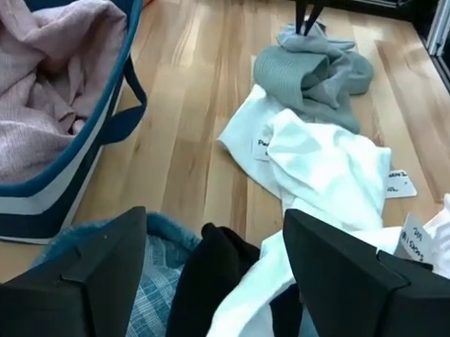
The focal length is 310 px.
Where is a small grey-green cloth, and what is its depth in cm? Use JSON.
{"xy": [309, 71], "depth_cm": 39.7}
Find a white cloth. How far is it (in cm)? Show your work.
Location: (323, 169)
Opposite edges: (227, 126), (384, 202)
Apparent size = sqrt((384 - 227)^2 + (202 - 126)^2) = 174 px
Real size ≈ 19.2 cm
Depth = focal length * real size / apparent size = 310 * 19.2 / 174 = 34.2 cm
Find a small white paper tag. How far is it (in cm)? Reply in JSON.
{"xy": [400, 186], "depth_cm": 36.6}
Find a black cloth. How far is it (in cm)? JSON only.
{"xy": [225, 256], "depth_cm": 19.2}
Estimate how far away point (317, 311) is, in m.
0.084
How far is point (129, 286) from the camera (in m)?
0.086
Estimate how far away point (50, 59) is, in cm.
30.3
